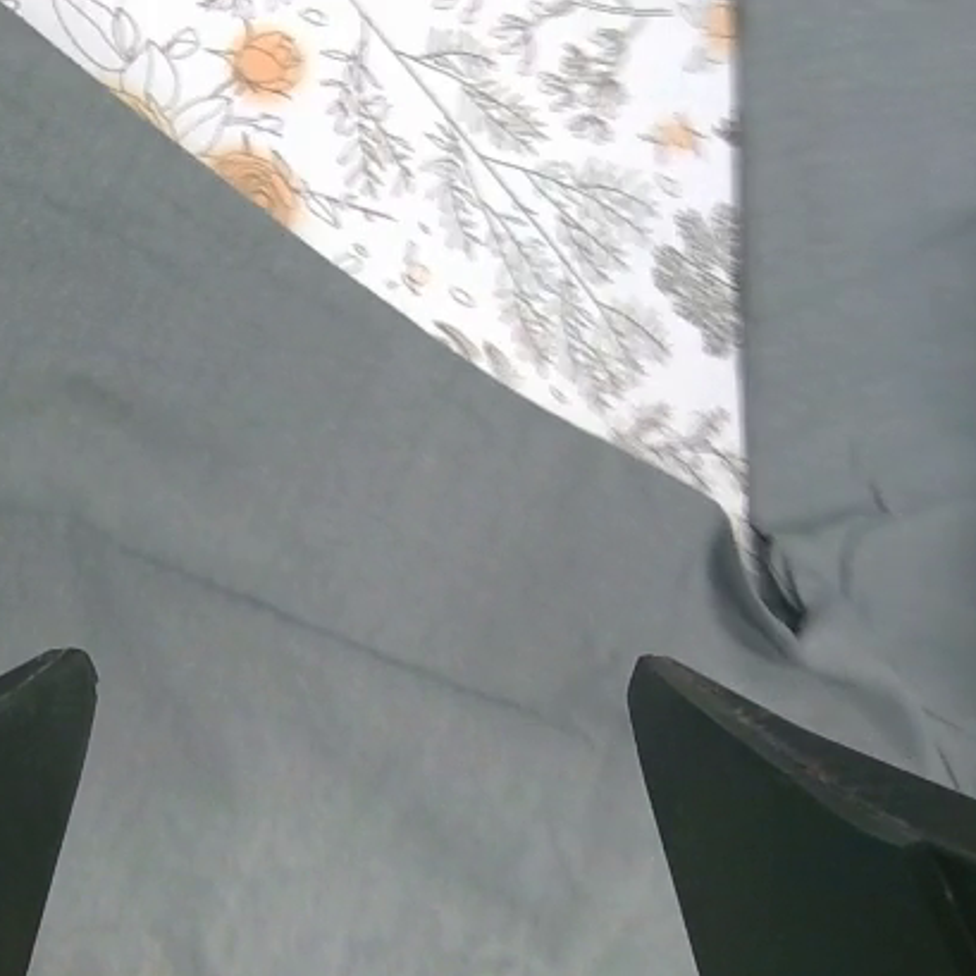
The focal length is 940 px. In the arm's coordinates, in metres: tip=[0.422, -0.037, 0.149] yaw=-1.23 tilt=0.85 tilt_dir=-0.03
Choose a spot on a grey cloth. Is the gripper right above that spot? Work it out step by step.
Grey cloth: pixel (8, 394)
Where the gripper would land: (189, 578)
Offset right in the picture ≈ -0.048 m
Offset up in the picture ≈ 0.052 m
Picture right, in the arm's axes = (cos(yaw), sin(yaw)) = (cos(-1.23), sin(-1.23)) = (0.334, -0.942)
Picture up, in the arm's axes = (-sin(yaw), cos(yaw)) = (0.942, 0.334)
Move = offset right × picture right + offset up × picture up = -0.048 × (0.334, -0.942) + 0.052 × (0.942, 0.334) = (0.033, 0.063) m
New position = tip + move = (0.422, -0.037) + (0.033, 0.063) = (0.455, 0.026) m
Length of the move = √(0.033² + 0.063²) = 0.071 m
Lined up (within 0.02 m)? 0.071 ≥ 0.02, so no
